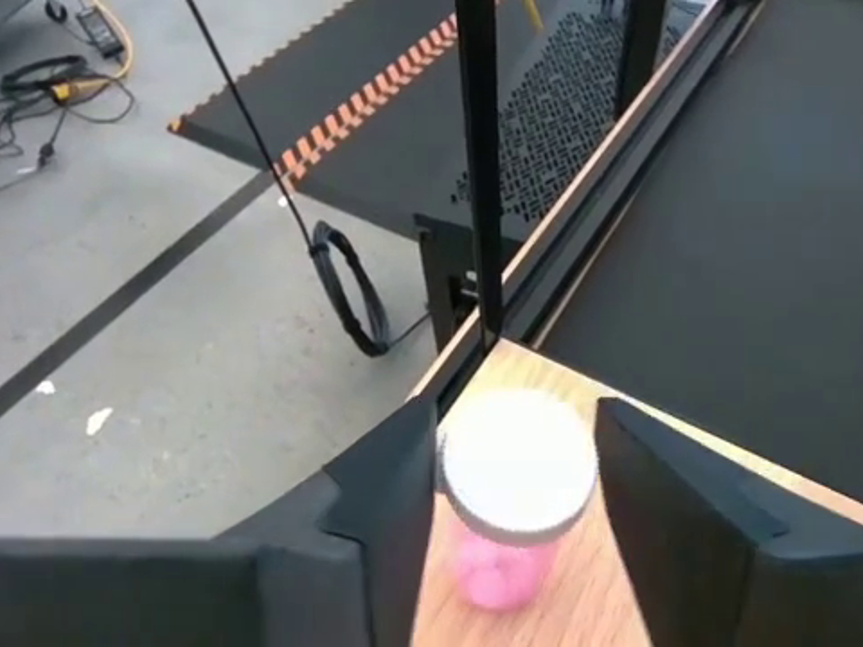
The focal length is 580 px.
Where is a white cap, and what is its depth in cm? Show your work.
Pixel: (518, 450)
Opposite edges: (441, 468), (596, 468)
Size in the image = 596 - 441 = 155 px
Physical size ≈ 2.5 cm
Depth = focal length * physical size / size in the image = 580 * 2.5 / 155 = 9.4 cm
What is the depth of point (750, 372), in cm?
22.2
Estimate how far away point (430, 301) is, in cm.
81.8
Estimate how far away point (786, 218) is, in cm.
27.0
